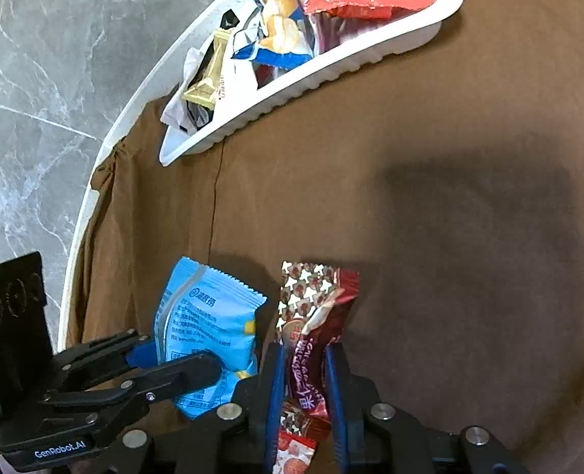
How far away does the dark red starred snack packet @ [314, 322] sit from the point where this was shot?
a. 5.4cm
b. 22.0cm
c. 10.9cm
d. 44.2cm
c
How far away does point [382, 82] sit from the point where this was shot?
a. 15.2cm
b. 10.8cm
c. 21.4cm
a
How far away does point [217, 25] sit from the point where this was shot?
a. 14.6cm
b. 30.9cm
b
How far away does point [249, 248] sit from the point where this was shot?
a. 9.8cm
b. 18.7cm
b
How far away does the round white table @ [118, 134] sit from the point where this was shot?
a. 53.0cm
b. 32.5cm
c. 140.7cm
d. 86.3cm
a
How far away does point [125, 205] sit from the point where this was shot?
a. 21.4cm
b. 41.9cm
b
